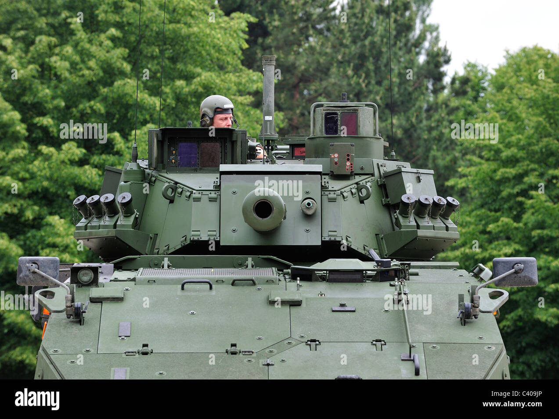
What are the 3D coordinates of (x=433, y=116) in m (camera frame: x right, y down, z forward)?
(6.48, -3.89, 36.38)

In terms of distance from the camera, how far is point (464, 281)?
377 inches

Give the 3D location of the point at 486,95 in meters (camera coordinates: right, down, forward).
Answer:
(7.30, -4.02, 30.49)

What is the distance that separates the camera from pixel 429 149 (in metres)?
36.1

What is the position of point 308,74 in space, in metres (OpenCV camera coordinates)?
(1.31, -5.99, 38.44)

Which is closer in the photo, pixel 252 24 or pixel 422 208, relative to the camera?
pixel 422 208

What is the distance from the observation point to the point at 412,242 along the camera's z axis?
11.6m

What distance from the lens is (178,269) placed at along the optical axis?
387 inches

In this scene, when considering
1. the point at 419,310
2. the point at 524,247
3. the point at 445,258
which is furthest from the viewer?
the point at 445,258

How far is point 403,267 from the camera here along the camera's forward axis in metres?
9.49

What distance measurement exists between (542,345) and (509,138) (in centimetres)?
589

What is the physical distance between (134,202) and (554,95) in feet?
52.1

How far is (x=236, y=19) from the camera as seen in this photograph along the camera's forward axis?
27748 mm

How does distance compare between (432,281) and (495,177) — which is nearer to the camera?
(432,281)

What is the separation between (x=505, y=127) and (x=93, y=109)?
1185 cm

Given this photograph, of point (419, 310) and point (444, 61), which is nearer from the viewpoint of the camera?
point (419, 310)

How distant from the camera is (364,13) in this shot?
37.7 meters

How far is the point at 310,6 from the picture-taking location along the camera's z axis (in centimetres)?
3894

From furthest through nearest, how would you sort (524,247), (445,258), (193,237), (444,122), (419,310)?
1. (444,122)
2. (445,258)
3. (524,247)
4. (193,237)
5. (419,310)

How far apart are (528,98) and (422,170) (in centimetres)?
1400

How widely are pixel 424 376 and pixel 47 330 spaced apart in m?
3.67

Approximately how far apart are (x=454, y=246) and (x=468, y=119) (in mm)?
6186

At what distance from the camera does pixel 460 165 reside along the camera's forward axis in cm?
3420
